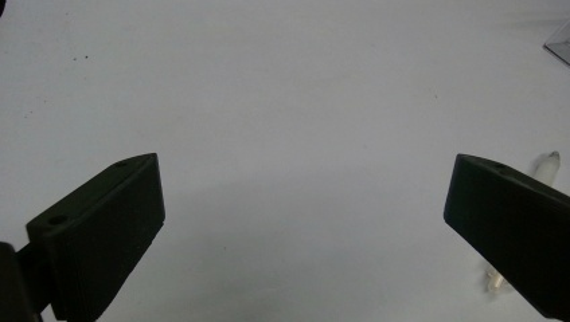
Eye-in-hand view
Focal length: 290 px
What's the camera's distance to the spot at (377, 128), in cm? It's roughly 22.8 cm from the lens.
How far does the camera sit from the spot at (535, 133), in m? 0.255 m or so.
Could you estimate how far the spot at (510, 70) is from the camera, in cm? Roughly 31.0 cm.
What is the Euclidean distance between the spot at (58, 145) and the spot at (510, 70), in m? Roughly 0.411 m in a straight line.
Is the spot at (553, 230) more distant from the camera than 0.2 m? no
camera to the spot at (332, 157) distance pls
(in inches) Maybe 8.0 in.
